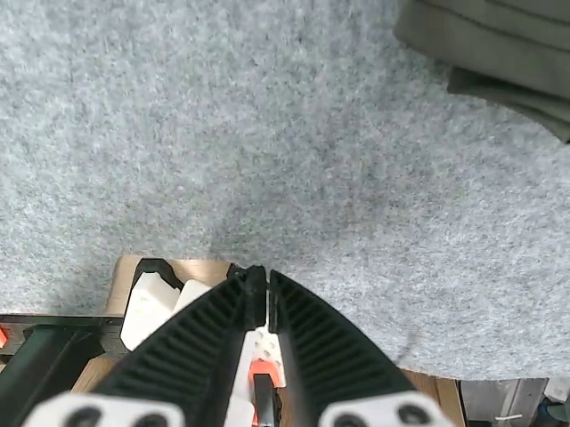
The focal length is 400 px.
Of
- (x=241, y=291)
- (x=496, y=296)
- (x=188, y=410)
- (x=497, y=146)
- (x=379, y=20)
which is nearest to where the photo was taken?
(x=188, y=410)

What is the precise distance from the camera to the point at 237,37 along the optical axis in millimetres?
151

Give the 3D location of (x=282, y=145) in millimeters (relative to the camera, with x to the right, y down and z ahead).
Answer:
(-5, -30, 173)

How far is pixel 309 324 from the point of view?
0.333 feet

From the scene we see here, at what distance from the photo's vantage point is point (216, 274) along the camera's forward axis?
230 millimetres

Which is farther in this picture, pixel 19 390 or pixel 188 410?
pixel 19 390

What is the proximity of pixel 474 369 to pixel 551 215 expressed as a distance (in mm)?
111

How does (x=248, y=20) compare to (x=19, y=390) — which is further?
(x=19, y=390)

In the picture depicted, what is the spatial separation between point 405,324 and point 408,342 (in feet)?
0.05

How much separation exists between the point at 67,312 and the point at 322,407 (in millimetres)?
245

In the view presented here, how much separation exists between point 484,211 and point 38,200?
221mm

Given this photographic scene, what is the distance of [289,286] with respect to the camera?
0.396 ft

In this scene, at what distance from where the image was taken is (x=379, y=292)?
21.4 cm

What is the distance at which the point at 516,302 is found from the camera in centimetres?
20.7

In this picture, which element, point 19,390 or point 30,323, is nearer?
point 19,390

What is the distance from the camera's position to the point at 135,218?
207mm

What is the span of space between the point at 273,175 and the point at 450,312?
121 millimetres

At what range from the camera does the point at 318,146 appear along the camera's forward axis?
173 millimetres

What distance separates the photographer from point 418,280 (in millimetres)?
206

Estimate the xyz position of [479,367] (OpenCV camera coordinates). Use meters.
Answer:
(0.110, 0.091, 0.239)

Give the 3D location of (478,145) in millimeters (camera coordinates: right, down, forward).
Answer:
(75, -28, 163)

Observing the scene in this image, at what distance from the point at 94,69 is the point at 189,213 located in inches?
2.93

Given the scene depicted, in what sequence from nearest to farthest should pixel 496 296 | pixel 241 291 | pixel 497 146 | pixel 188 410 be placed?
pixel 188 410 < pixel 241 291 < pixel 497 146 < pixel 496 296
